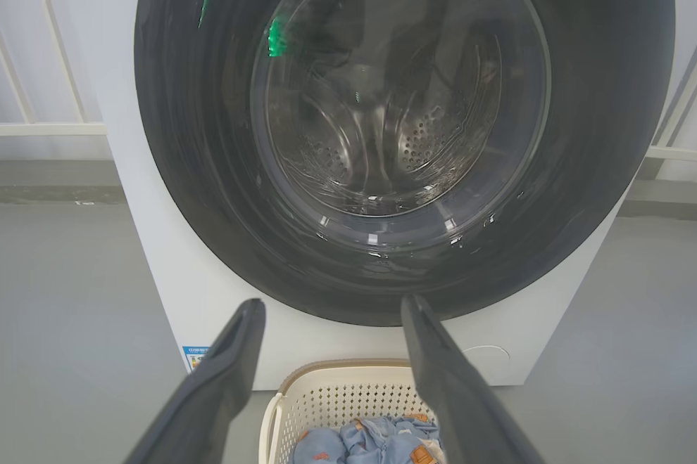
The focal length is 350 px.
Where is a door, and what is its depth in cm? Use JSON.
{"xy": [203, 140], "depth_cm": 32.7}
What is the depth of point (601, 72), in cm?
29.3
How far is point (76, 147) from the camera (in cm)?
111.0
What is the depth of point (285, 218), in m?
0.398
